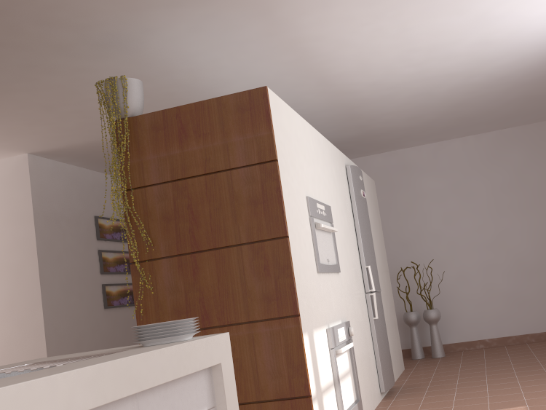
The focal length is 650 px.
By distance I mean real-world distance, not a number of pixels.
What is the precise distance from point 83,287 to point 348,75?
3.29 m

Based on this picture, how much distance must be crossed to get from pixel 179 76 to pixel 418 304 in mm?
4428

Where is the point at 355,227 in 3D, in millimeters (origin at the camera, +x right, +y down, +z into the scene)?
(670, 183, 5200)

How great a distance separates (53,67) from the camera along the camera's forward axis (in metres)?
4.08

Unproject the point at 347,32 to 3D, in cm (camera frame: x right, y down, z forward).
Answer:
(47, -109, 410)

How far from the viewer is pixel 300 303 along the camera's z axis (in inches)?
129

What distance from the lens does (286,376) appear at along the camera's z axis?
3207 millimetres

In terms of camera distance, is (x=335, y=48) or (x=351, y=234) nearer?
(x=335, y=48)

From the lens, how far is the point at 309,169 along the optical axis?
13.2 feet

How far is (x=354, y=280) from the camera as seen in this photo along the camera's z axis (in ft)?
15.7

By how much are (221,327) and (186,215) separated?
2.03 ft

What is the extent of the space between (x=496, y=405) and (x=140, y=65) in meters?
3.20

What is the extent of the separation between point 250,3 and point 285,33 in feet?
1.65

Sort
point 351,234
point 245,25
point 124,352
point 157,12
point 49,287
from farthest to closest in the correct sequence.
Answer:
point 49,287 → point 351,234 → point 245,25 → point 157,12 → point 124,352

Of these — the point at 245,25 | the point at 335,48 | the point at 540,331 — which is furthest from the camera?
the point at 540,331

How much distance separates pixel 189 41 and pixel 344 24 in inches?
37.4

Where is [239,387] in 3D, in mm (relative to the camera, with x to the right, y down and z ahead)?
(-171, 925, 3278)

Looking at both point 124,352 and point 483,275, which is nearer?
point 124,352

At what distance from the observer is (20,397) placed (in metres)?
1.32

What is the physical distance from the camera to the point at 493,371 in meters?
5.58

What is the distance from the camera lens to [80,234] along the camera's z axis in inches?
253

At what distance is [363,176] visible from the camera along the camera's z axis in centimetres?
617

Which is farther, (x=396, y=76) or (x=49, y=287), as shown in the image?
(x=49, y=287)
